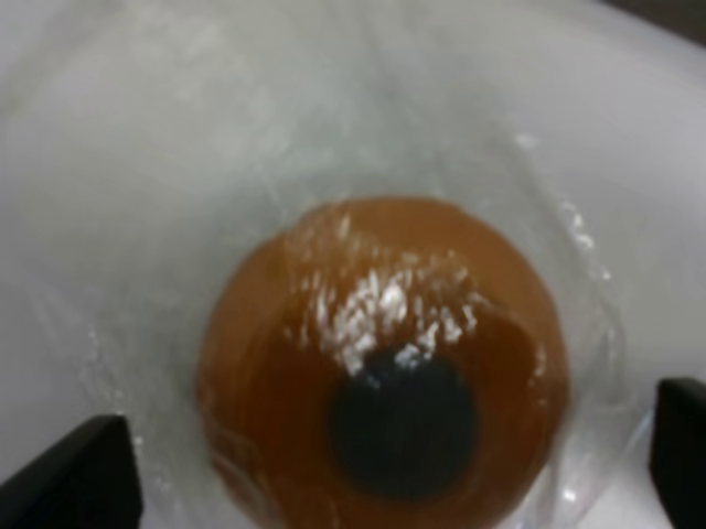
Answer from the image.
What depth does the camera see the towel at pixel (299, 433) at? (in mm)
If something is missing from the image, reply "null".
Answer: null
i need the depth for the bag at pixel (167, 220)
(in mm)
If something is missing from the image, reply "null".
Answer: roughly 141 mm
